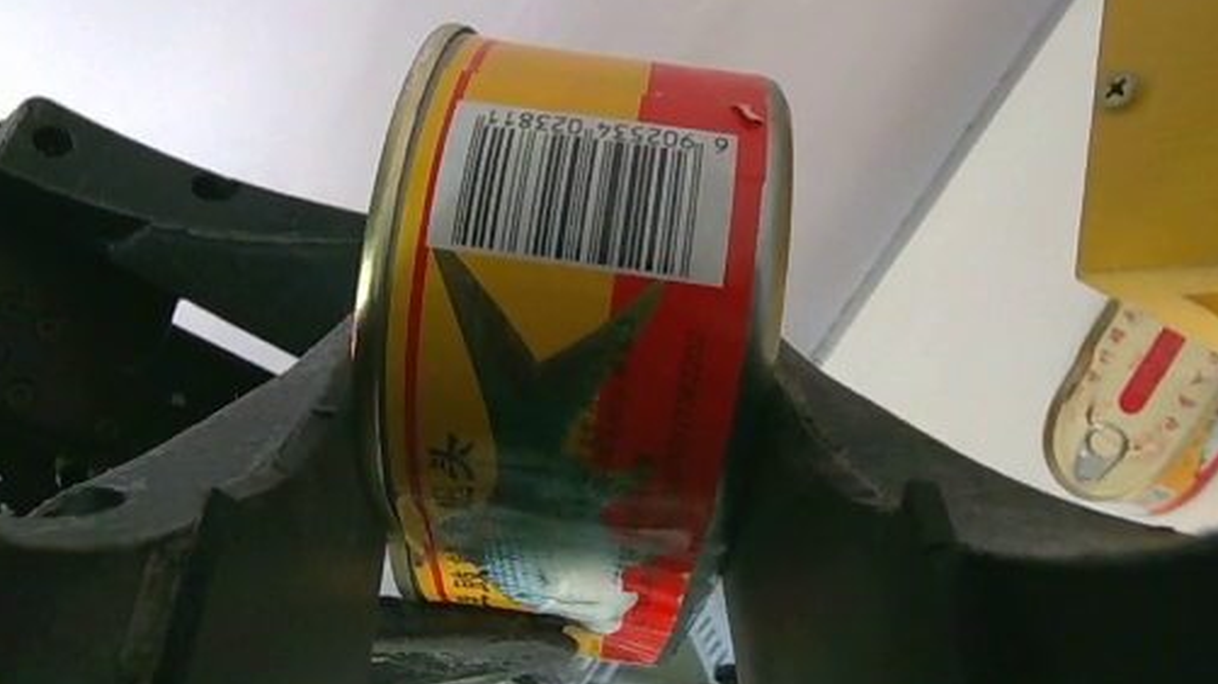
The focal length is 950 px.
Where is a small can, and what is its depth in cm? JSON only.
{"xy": [578, 219], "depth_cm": 10.0}
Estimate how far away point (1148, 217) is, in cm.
16.5
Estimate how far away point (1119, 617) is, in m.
0.043
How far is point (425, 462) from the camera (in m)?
0.107
